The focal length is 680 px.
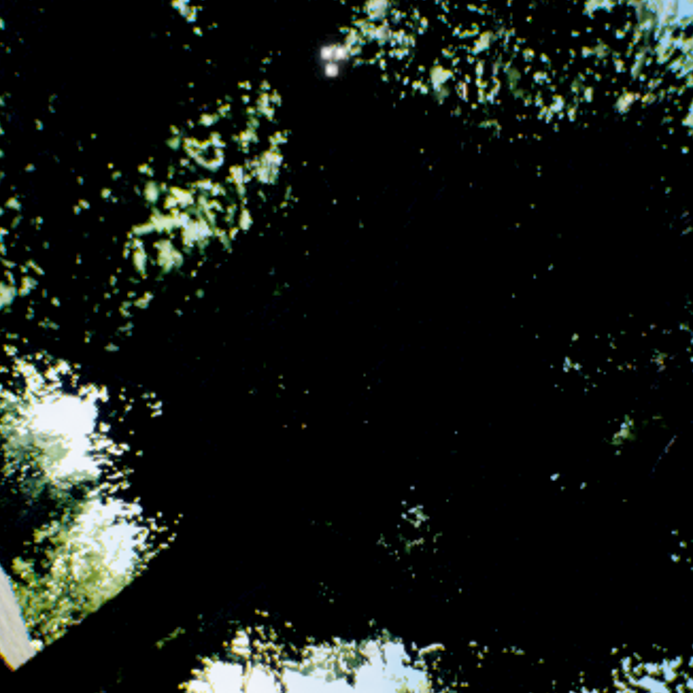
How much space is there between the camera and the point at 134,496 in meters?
20.2

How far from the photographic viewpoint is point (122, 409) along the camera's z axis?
70.1 ft

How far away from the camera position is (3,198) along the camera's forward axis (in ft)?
106

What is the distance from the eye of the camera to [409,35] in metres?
17.9

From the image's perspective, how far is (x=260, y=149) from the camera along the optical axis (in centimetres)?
1436

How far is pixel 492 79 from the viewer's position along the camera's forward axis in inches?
687

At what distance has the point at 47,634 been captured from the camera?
6975cm

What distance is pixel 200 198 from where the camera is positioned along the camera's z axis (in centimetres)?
1305
